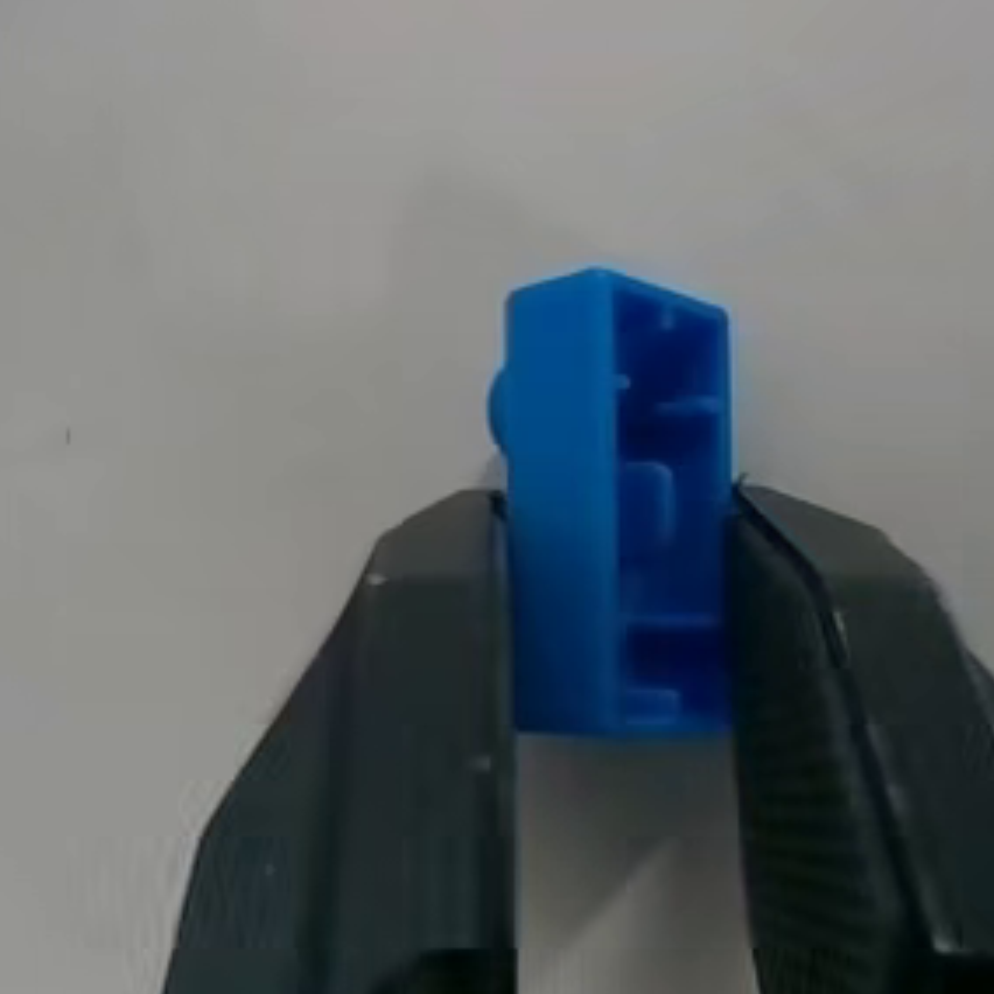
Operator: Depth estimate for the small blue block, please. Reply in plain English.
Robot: The distance between the lens and the small blue block is 101 millimeters.
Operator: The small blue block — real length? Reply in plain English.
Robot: The maximum extent of the small blue block is roughly 31 millimeters.
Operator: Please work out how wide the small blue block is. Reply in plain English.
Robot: The small blue block is roughly 16 millimeters across.
